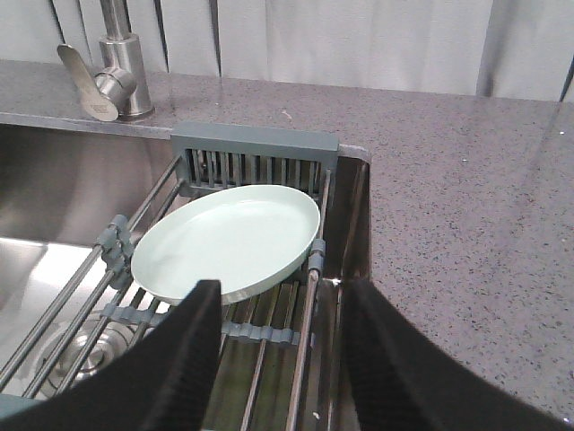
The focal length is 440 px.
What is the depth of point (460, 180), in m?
0.446
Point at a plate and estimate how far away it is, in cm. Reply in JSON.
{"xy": [244, 237], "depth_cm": 45.0}
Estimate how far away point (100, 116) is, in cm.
50.2
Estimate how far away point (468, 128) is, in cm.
53.8
